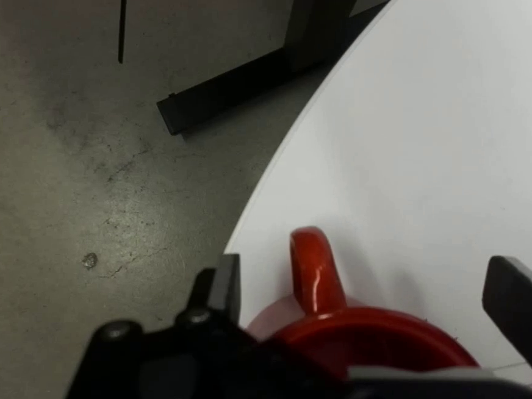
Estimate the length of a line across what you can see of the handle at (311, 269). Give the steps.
Physical span: about 3.2 cm
Edge pixels: (299, 228), (324, 313)
Span in the image = sqrt((324 - 299)^2 + (313 - 228)^2) = 89 px
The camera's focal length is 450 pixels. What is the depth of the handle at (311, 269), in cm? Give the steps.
Distance from the camera = focal length * physical span / span in the image = 450 * 3.2 / 89 = 16.2 cm
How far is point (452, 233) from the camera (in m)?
0.213
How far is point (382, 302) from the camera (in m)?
0.210
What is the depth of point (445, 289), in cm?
21.2
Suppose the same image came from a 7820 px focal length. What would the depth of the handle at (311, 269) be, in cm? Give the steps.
Distance from the camera = focal length * physical span / span in the image = 7820 * 3.2 / 89 = 281.2 cm
